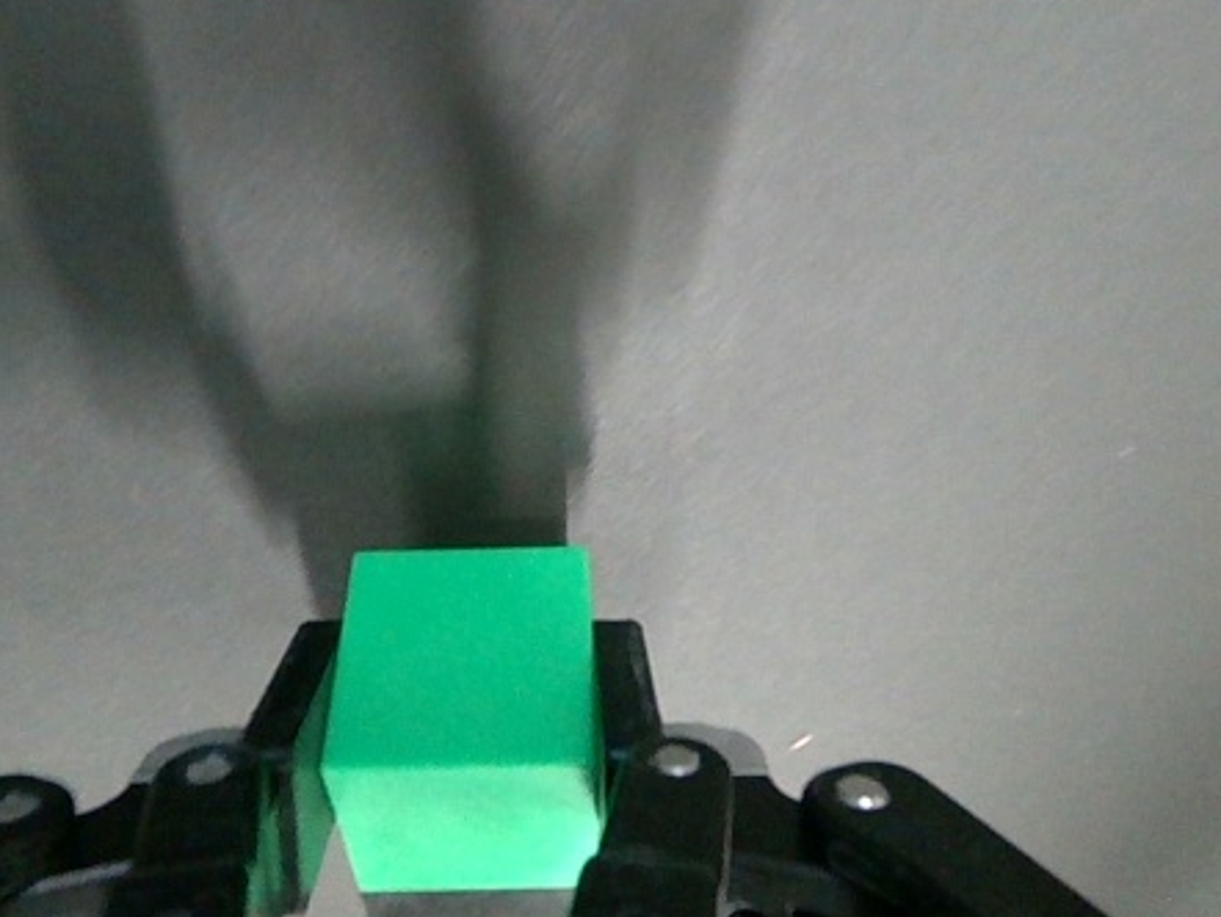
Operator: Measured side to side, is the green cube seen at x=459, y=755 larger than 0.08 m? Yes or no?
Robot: No
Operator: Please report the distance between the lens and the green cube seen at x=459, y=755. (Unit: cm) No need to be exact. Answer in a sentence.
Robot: The green cube seen at x=459, y=755 sits 13 cm from the camera.
